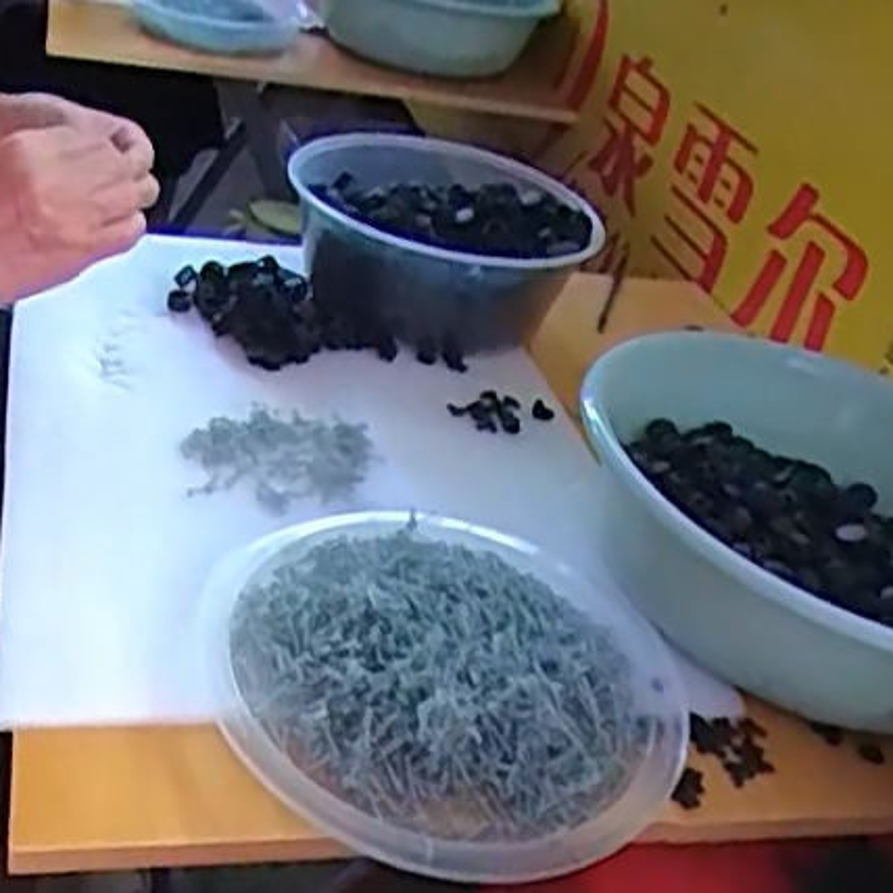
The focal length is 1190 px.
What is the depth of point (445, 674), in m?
0.564
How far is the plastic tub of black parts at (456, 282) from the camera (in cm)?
91.4
